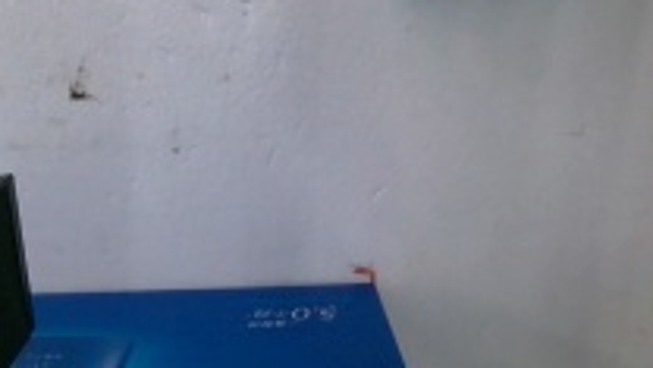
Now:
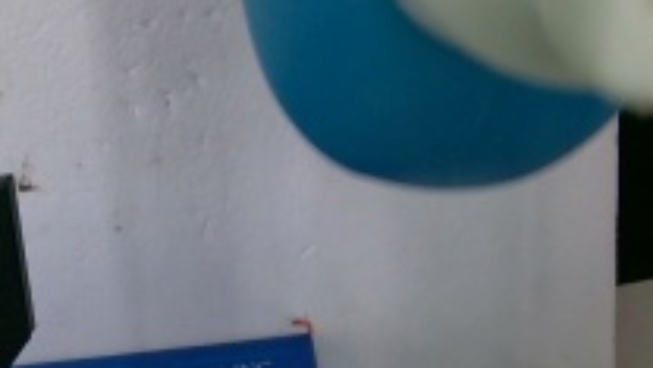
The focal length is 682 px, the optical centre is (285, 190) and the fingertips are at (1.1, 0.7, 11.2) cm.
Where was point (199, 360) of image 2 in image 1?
[256, 300]
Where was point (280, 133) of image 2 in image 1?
[365, 59]
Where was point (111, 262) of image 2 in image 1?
[164, 187]
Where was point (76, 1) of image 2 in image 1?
out of view
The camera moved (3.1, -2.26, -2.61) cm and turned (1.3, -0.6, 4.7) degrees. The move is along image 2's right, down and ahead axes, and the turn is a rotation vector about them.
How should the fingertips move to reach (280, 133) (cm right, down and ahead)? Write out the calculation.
In image 1: (365, 59)
Lens distortion: small
With the camera's turn undone = (365, 59) rotated by (-1.3, 0.6, -4.7) degrees = (362, 68)
Disparity in x = 362 − 280 = 82 px
Pixels from centre = 362 − 285 = 77 px
Depth = (focal length × move right − pixels from centre × move ahead) / disparity = (682 × 3.1 − 77 × (-2.61)) / 82 = (2114.2 − (-200.97)) / 82 = 2315.17 / 82 = 28.2 cm
Right of the camera = (x − centre x) × depth / focal length = (280 − 285) × 28.2 / 682 = -0.2 cm
Down from the camera = (y − centre y) × depth / focal length = (133 − 190) × 28.2 / 682 = -2.4 cm
Offset = (right, down, depth) − fingertips = (-0.2, -2.4, 28.2) − (1.1, 0.7, 11.2) = (-1.3, -3.1, 17.0) cm
Between the fingers? no
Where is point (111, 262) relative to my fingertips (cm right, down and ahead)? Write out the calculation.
In image 1: (164, 187)
Lens distortion: small
With the camera's turn undone = (164, 187) rotated by (-1.3, 0.6, -4.7) degrees = (172, 212)
Disparity in x = 172 − 111 = 61 px
Pixels from centre = 172 − 285 = -113 px
Depth = (focal length × move right − pixels from centre × move ahead) / disparity = (682 × 3.1 − (-113) × (-2.61)) / 61 = (2114.2 − 294.93) / 61 = 1819.27 / 61 = 29.8 cm
Right of the camera = (x − centre x) × depth / focal length = (111 − 285) × 29.8 / 682 = -7.6 cm
Down from the camera = (y − centre y) × depth / focal length = (262 − 190) × 29.8 / 682 = 3.1 cm
Offset = (right, down, depth) − fingertips = (-7.6, 3.1, 29.8) − (1.1, 0.7, 11.2) = (-8.7, 2.4, 18.6) cm
Between the fingers? no
